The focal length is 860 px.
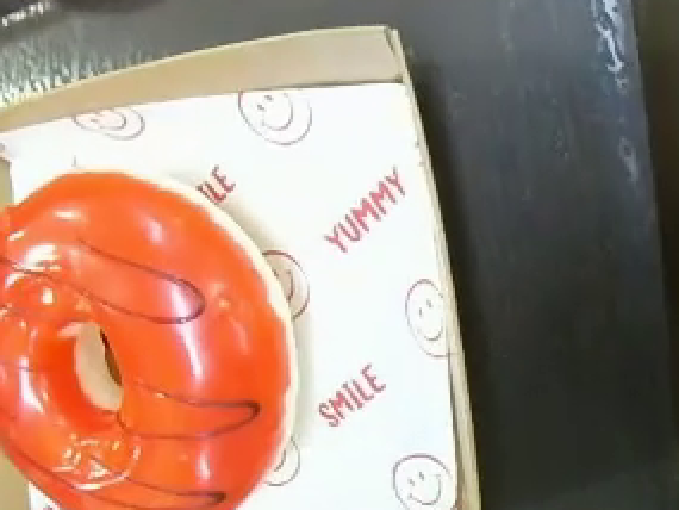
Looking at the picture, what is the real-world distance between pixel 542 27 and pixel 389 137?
49 millimetres

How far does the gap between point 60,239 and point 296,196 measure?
5.7 centimetres

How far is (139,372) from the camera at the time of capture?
182mm

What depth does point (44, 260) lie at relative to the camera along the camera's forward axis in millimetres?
190

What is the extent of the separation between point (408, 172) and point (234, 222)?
0.132 ft

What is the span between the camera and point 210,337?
0.176 metres

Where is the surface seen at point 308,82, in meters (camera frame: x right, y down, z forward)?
(-0.006, -0.032, 0.160)

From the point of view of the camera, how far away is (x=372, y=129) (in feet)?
0.521

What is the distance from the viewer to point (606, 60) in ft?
0.579

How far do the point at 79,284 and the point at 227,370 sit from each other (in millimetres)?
39

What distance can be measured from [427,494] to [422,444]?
0.47 inches

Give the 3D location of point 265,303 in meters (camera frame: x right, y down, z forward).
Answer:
(-0.015, 0.010, 0.177)

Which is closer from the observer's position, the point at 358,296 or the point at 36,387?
the point at 358,296

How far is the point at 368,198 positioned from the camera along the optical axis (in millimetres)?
164

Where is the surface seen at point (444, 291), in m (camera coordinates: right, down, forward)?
(0.020, 0.007, 0.168)

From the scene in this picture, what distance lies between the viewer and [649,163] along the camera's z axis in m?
0.177

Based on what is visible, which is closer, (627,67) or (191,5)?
(627,67)

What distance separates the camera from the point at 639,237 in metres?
0.180

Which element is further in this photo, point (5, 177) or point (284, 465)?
point (5, 177)

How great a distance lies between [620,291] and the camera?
0.184 m

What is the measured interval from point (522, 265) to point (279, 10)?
8.5 cm
